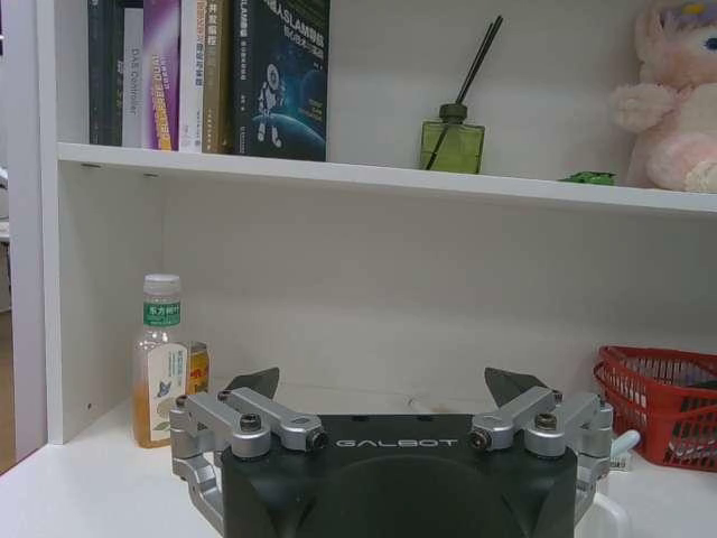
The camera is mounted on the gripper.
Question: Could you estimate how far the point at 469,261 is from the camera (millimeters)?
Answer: 699 millimeters

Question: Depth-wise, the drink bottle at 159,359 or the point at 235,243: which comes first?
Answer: the drink bottle at 159,359

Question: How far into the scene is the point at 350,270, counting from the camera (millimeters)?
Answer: 708 millimeters

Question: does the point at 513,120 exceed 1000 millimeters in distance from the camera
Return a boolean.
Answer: false

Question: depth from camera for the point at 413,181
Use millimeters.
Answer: 451 millimeters

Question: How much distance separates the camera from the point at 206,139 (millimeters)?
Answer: 495 millimeters

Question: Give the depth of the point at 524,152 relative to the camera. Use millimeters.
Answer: 677 millimeters

